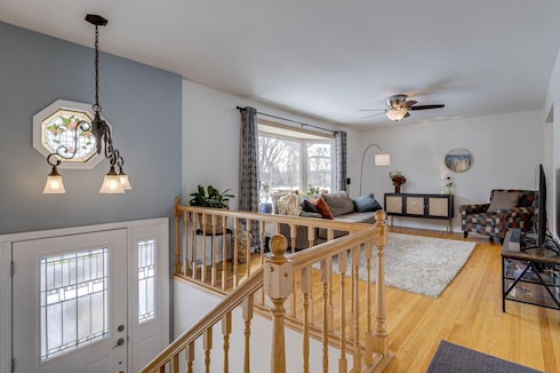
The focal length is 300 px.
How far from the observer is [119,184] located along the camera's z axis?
8.03 feet

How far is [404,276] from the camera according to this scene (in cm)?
376

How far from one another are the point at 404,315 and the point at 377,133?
18.6 feet

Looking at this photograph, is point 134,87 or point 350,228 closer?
point 350,228

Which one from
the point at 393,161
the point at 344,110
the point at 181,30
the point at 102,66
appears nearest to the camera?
the point at 181,30

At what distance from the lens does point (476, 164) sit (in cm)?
640

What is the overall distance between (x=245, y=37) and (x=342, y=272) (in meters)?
2.16

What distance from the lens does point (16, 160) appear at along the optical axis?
8.12 feet

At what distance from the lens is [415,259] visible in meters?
4.46

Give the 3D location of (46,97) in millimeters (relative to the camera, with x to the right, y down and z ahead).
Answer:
(-2103, -797, 2604)

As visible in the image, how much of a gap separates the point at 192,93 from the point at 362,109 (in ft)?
10.1

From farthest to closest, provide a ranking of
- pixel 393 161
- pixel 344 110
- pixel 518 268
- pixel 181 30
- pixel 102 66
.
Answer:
pixel 393 161 → pixel 344 110 → pixel 518 268 → pixel 102 66 → pixel 181 30

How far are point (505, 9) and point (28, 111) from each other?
396 cm

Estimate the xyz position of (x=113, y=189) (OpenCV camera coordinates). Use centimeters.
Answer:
(-138, 2, 242)

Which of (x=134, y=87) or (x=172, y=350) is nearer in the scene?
(x=172, y=350)

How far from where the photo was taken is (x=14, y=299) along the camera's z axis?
2.49 m

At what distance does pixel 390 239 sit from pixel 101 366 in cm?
482

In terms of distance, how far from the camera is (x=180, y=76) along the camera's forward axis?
3.68 m

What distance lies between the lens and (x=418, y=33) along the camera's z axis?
8.57 feet

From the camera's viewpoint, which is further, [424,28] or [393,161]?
[393,161]

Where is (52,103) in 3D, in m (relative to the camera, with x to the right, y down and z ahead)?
(-2.07, -0.75, 2.63)

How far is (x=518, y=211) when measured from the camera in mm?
5237

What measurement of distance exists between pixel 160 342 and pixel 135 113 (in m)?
2.66
